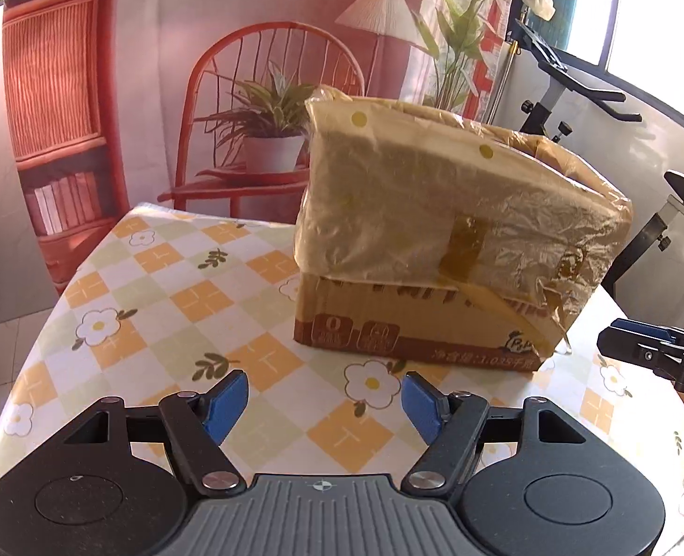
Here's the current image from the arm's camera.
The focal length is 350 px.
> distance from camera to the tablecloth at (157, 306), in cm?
35.7 cm
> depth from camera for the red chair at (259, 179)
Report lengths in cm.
73.4 cm
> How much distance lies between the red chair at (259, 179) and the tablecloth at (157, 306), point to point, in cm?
45.3 cm
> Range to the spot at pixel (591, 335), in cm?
44.4 cm
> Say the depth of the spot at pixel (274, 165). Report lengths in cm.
72.9 cm
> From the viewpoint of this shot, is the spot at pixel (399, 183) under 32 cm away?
Yes
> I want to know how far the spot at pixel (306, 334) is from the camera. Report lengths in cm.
33.5 cm
